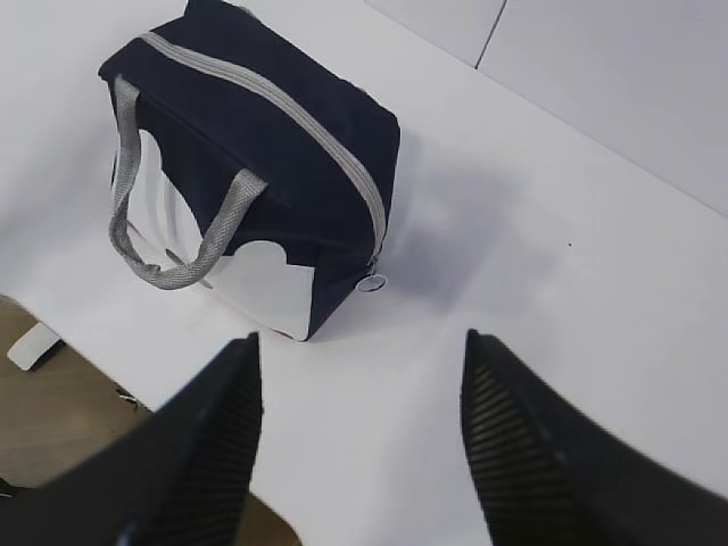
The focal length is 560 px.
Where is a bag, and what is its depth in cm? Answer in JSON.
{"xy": [256, 159], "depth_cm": 34.9}
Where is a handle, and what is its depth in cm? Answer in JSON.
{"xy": [246, 187], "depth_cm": 34.7}
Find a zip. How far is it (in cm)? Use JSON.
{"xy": [213, 67], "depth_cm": 39.1}
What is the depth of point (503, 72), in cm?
73.8
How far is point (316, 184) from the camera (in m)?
0.361
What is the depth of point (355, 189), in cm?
38.0
